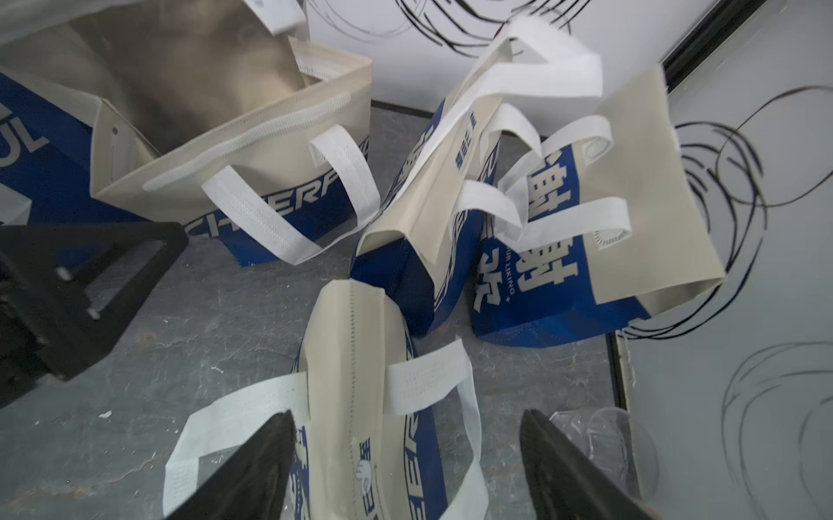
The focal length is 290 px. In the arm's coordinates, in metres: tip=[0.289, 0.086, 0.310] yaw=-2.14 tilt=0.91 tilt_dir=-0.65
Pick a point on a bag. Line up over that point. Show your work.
Bag: pixel (565, 291)
Where the gripper would land: (395, 417)
Error right in the image ≈ 0.155 m
Error up in the image ≈ 0.094 m
Image right, in the arm's axes = (cos(yaw), sin(yaw)) = (cos(-2.14), sin(-2.14)) = (-0.539, -0.842)
Image up, in the arm's axes = (-sin(yaw), cos(yaw)) = (0.842, -0.539)
Move = error right * image right + error up * image up = 0.155 * (-0.539, -0.842) + 0.094 * (0.842, -0.539) = (-0.004, -0.181) m
Goal = tip + move = (0.289, 0.086) + (-0.004, -0.181) = (0.285, -0.095) m
Length of the move = sqrt((-0.004)^2 + (-0.181)^2) = 0.181 m
Lined up before moving (within 0.02 m)? 0.181 >= 0.02, so no
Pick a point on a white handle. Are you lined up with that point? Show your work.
White handle: pixel (334, 148)
Where the gripper would land: (395, 417)
Error right in the image ≈ -0.055 m
Error up in the image ≈ 0.180 m
Image right, in the arm's axes = (cos(yaw), sin(yaw)) = (cos(-2.14), sin(-2.14)) = (-0.539, -0.842)
Image up, in the arm's axes = (-sin(yaw), cos(yaw)) = (0.842, -0.539)
Move = error right * image right + error up * image up = -0.055 * (-0.539, -0.842) + 0.180 * (0.842, -0.539) = (0.181, -0.051) m
Goal = tip + move = (0.289, 0.086) + (0.181, -0.051) = (0.470, 0.035) m
Length of the move = sqrt(0.181^2 + (-0.051)^2) = 0.188 m
Lined up (within 0.02 m)? 0.188 >= 0.02, so no
